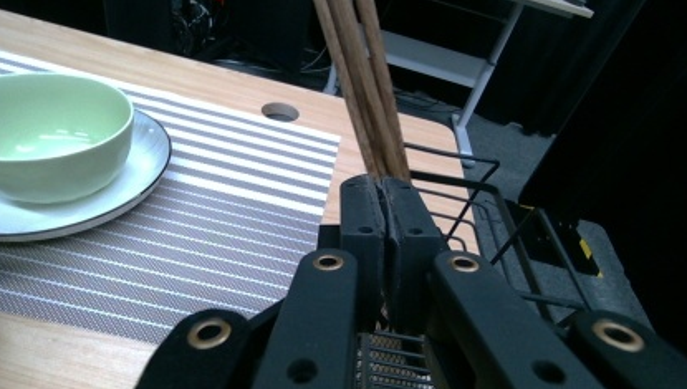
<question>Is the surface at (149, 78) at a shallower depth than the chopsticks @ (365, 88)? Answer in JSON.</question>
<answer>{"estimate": false}</answer>
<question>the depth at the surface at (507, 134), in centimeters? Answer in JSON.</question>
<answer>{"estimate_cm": 207.7}</answer>
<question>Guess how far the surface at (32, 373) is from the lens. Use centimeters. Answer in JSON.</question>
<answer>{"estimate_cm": 20.7}</answer>
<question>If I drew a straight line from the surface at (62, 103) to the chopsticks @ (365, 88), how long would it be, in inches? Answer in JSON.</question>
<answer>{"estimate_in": 11.4}</answer>
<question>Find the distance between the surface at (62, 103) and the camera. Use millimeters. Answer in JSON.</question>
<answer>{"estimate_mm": 312}</answer>
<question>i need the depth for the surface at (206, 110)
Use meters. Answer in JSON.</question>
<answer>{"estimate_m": 0.446}</answer>
